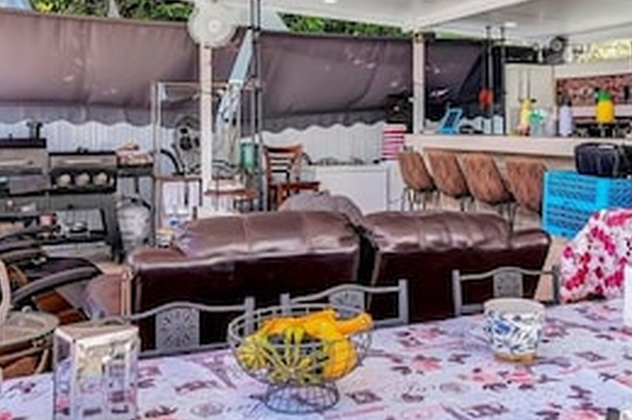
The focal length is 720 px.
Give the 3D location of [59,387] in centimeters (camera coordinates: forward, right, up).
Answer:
(142, -45, -31)

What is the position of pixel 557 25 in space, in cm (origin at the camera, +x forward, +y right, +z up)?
(777, 279, 212)

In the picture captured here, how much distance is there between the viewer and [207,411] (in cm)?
150

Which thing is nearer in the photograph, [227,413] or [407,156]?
[227,413]

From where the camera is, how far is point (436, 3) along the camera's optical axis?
7.05m

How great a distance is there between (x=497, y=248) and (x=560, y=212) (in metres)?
1.89

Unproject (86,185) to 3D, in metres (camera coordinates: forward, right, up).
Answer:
(6.95, -2.04, 0.25)

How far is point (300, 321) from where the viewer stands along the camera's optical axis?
158cm

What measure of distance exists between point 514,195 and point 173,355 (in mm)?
4231

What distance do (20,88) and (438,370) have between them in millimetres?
6577

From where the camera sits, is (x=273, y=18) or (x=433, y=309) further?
(x=273, y=18)

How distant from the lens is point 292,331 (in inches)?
59.6

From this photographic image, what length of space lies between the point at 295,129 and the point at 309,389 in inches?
281

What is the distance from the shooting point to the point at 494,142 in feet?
20.4

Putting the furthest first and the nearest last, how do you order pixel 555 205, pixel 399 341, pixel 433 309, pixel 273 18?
pixel 273 18
pixel 555 205
pixel 433 309
pixel 399 341

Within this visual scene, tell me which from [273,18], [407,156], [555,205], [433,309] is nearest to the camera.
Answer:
[433,309]

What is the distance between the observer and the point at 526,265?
10.6 feet

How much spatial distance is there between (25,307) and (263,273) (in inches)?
59.4

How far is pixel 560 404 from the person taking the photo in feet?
4.79

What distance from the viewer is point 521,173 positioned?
5434mm

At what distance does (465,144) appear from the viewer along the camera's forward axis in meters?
6.73

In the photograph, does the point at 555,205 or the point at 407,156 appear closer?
the point at 555,205

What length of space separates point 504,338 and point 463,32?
776 cm
